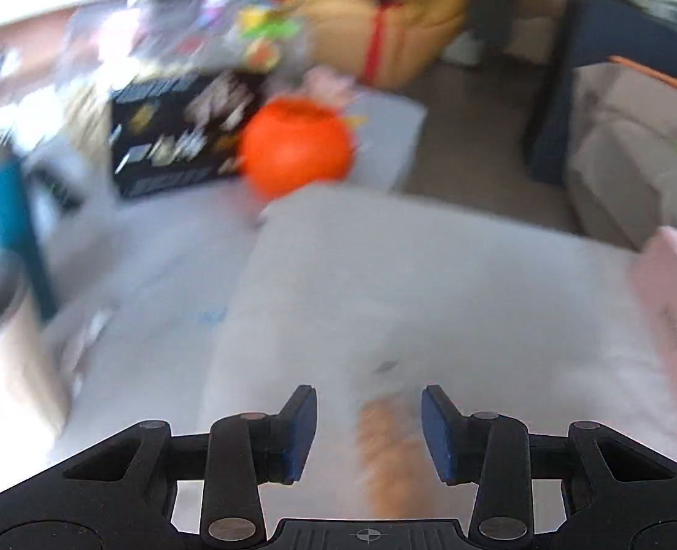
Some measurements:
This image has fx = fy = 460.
Roughly how far is the spot at (388, 29) from the blurred tan snack packet seen at (390, 457) in the actual scene?
[A] 60.0 cm
[B] 100.4 cm
[C] 280.9 cm
[D] 167.9 cm
D

What's the spatial distance between the spot at (183, 232) and the spot at (510, 113)?
[A] 1804.7 cm
[B] 952.1 cm
[C] 502.3 cm
[D] 265.0 cm
D

depth of the blurred tan snack packet seen at (390, 457)
[A] 18.5 cm
[B] 32.1 cm
A

Along the viewing direction, how far away is the spot at (63, 118)?
[A] 56.3 cm
[B] 108.8 cm
A

Does the spot at (388, 29) lie beyond 300 cm of the camera?
[A] No
[B] Yes
A

Range to the spot at (280, 363)?
[A] 41.9 cm
[B] 112.5 cm
[C] 68.6 cm
[D] 25.5 cm
D

How far away does the spot at (553, 86) sit from the point where this was shot?
[A] 168.5 cm
[B] 94.6 cm
A

